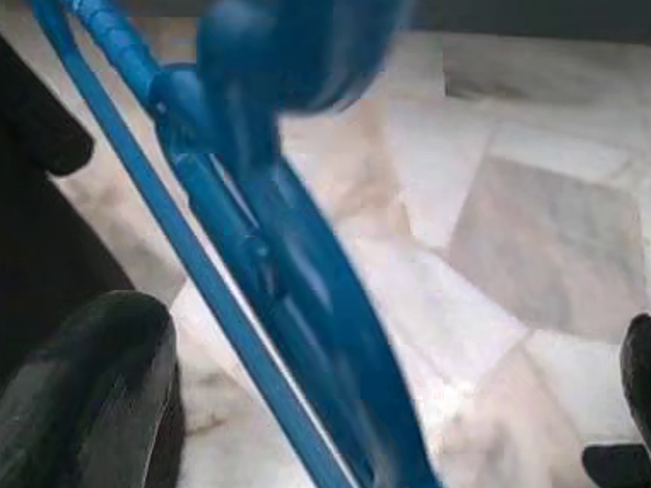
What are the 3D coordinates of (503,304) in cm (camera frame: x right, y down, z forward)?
(23.5, 8.2, 92.4)

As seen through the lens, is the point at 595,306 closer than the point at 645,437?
No

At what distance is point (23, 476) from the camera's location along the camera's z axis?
0.06 m

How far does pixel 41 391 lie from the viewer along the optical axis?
0.230 ft

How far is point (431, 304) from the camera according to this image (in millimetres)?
928

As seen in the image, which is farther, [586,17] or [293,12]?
[586,17]

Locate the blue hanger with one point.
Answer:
[299,265]

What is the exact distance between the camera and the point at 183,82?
0.07 m

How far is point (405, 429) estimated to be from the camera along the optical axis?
0.09 meters

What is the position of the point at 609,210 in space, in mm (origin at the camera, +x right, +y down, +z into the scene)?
(404, -46, 991)

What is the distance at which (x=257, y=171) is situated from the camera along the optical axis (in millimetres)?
70

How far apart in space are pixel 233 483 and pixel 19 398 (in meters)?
0.80

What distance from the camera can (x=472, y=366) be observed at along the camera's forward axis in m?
0.88

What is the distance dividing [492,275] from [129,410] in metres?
0.90

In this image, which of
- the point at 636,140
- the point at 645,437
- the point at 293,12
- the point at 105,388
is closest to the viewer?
the point at 293,12

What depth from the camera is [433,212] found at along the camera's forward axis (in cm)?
100.3
